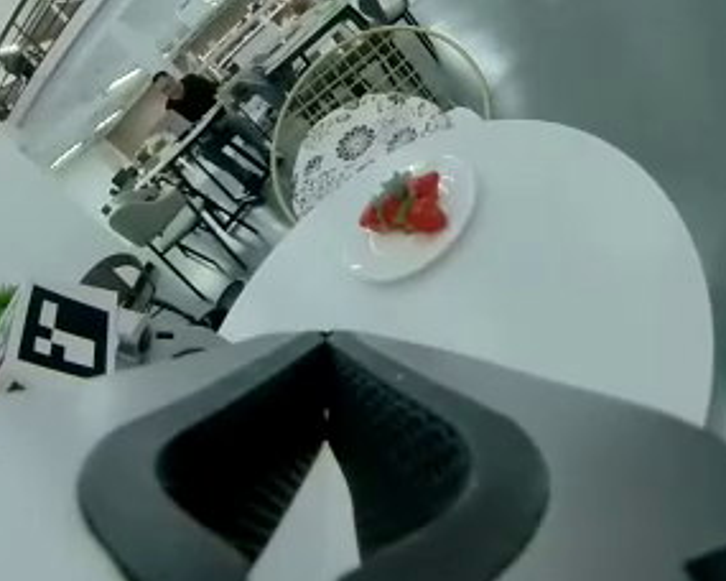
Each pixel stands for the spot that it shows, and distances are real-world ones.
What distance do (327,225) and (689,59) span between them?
148.1cm

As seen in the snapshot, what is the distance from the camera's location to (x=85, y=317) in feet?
0.681

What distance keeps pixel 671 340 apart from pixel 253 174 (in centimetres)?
310.1

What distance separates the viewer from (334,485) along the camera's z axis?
0.274 meters

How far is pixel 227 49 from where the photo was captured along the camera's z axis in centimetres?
364.1

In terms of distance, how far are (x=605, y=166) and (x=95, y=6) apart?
17.652 ft

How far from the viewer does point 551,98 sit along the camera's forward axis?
1.457m

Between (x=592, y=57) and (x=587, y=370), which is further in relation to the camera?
(x=592, y=57)

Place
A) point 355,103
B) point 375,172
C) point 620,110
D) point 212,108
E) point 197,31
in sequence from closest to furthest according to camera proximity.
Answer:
point 375,172 < point 355,103 < point 620,110 < point 212,108 < point 197,31

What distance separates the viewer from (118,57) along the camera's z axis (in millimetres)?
3650

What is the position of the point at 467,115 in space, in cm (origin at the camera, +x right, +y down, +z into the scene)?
(22.8, -35.3, 73.8)

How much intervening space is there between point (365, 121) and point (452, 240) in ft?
2.166

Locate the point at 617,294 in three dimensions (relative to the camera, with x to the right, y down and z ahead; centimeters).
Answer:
(14.8, 1.0, 21.3)

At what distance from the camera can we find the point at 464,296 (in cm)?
29.1

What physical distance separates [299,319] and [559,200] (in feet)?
0.898

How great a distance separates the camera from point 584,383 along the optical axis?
20.5 cm

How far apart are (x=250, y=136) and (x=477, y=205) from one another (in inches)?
116.91

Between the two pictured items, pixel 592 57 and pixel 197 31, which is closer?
pixel 592 57

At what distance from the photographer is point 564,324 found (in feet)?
0.750

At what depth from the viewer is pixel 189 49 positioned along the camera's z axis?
3917 mm

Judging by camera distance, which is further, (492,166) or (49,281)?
(492,166)

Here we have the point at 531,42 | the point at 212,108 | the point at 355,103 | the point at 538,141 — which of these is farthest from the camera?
the point at 212,108

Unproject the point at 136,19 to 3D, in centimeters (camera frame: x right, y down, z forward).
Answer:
(-294.0, -324.2, 354.0)
